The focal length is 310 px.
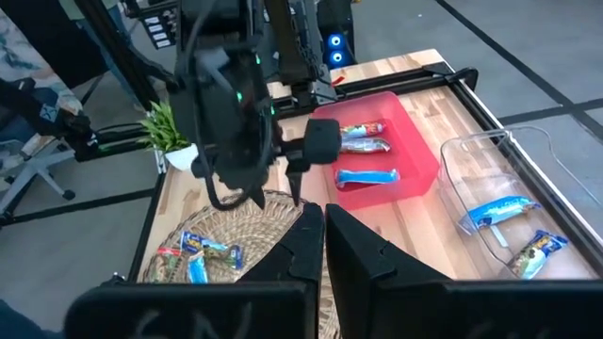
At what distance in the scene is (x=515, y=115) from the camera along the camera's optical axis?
1.82 m

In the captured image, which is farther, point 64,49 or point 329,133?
point 64,49

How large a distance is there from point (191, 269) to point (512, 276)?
0.49 m

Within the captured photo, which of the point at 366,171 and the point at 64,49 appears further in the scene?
the point at 64,49

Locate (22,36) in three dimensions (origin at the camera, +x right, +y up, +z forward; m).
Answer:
(-2.204, 1.040, 2.417)

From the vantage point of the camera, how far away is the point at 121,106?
2.64 m

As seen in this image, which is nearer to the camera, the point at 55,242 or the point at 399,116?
the point at 399,116

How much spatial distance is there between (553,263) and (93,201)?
2.20 metres

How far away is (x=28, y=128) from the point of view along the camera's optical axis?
5.567ft

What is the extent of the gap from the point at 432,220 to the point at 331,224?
0.50 meters

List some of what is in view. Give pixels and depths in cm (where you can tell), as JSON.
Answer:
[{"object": "clear tray", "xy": [528, 150]}, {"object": "pink tray", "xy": [420, 161], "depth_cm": 58.8}]

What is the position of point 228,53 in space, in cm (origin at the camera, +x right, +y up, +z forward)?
(-6.3, 10.2, 27.3)

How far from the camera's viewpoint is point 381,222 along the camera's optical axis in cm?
54.4

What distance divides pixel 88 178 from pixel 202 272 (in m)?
2.00

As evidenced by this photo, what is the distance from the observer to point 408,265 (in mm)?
65

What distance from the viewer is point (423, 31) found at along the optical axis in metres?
2.71

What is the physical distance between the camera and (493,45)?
2370 millimetres

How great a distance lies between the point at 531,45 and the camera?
227.6cm
